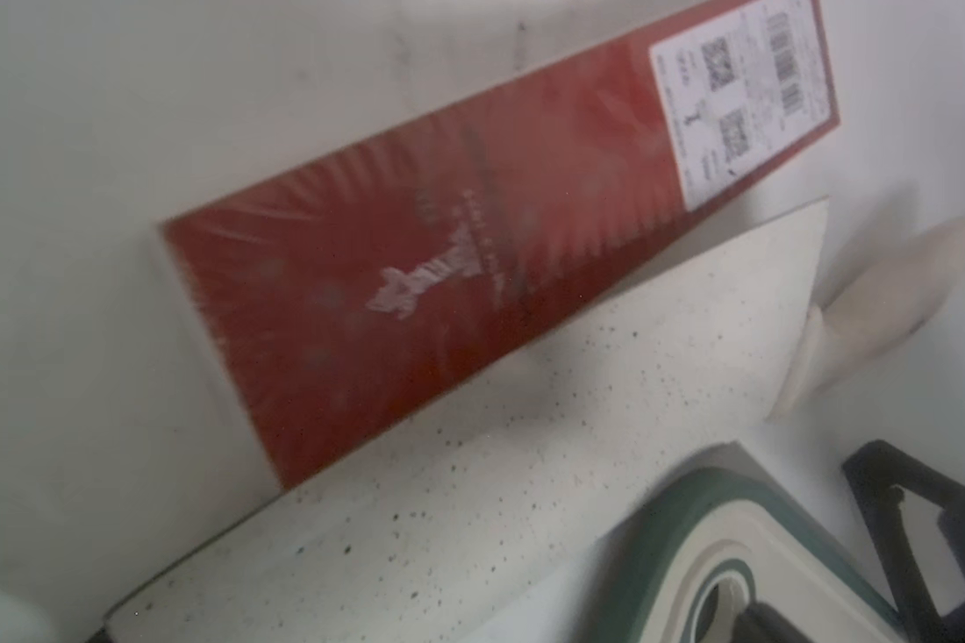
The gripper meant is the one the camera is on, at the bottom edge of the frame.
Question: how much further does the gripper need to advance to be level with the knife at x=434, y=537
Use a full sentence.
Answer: Measured along the approach axis, the fingertips are short of the knife at x=434, y=537 by 22 mm.

